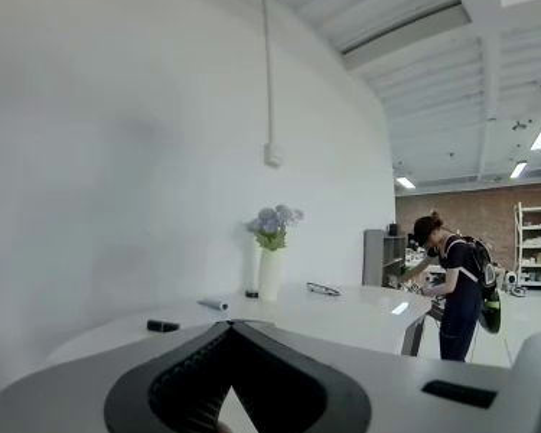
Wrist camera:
Of the spot at (214, 143) and the spot at (35, 261), nearest the camera position is the spot at (35, 261).
Of the spot at (238, 81) and the spot at (323, 158), the shallower in depth is the spot at (238, 81).
Along the optical axis, the spot at (271, 33) is offset behind the spot at (183, 231) by 41 centimetres.
The range from the camera to the spot at (404, 77) is 191 centimetres.
Taking depth into account, the spot at (214, 143) and the spot at (183, 231) are 36 centimetres apart.
